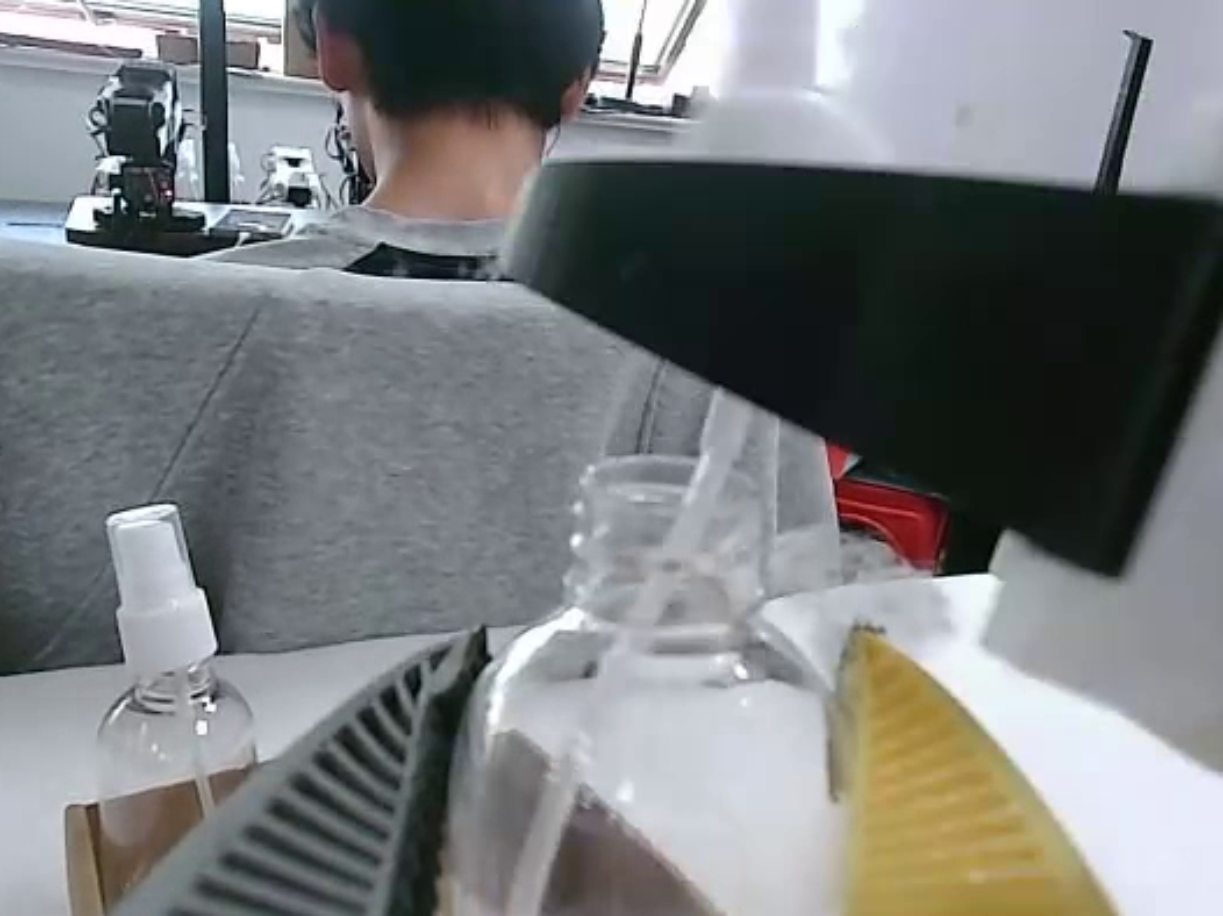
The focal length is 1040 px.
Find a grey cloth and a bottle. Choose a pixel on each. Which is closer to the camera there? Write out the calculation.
Grey cloth: pixel (373, 447), depth ≈ 48.3 cm
Bottle: pixel (687, 872), depth ≈ 10.1 cm
Comparison: 10.1 < 48.3
Closer to the camera: bottle
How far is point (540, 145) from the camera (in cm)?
67.2
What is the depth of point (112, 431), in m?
0.460
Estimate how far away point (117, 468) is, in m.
0.466
